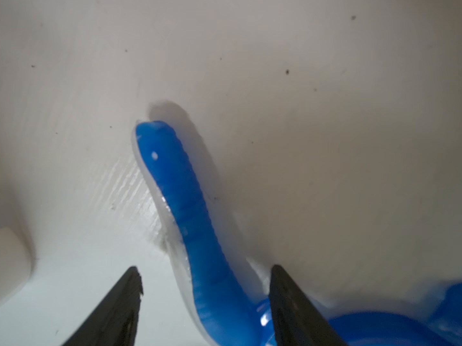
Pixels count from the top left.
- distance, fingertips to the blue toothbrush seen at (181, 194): 3.8 cm
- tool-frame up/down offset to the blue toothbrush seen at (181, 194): 3.6 cm up
